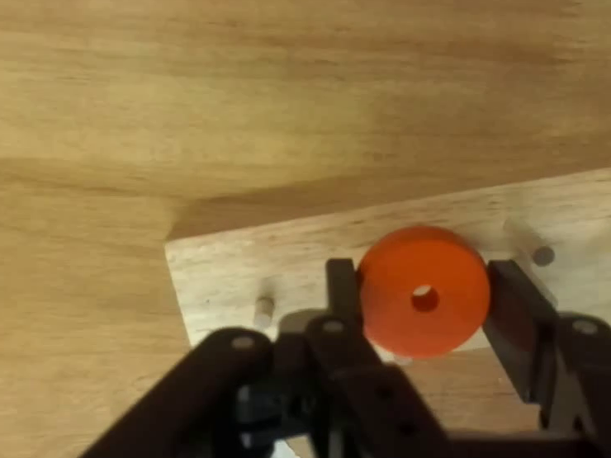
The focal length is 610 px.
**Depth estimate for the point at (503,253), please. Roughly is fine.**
7 in

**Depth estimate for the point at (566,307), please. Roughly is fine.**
8 in

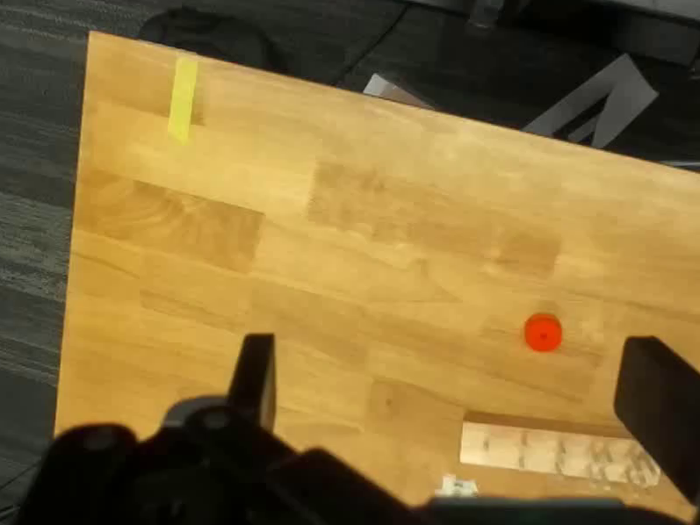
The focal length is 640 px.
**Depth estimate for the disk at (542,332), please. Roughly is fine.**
28 in

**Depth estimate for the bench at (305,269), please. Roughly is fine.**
29 in

